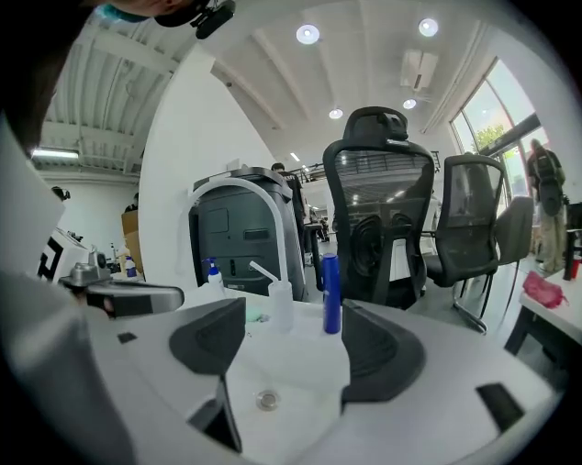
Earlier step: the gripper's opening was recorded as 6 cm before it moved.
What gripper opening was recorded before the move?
The recorded gripper opening was 6 cm.

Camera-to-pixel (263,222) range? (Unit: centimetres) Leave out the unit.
65.9

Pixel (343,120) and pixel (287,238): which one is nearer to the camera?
pixel (287,238)

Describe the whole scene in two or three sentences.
A wide fisheye view looks past a white and black gripper into a bright indoor workspace with a high ceiling and round lights. A few bottles stand just beyond the gripper, with a large dark grey case and mesh office chairs behind them. On the right, a person wearing a backpack stands near tall windows, and a pink cloth lies on a white table.

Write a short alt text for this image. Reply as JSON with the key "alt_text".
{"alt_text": "Fisheye view past a gripper of a bright workspace with office chairs, bottles and large windows"}

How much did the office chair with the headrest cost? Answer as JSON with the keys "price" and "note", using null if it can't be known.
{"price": null, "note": "The photo doesn't show what the chair cost, so I can't tell."}

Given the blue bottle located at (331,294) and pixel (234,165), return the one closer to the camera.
blue bottle located at (331,294)

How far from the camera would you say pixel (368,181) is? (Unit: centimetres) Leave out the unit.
45.6

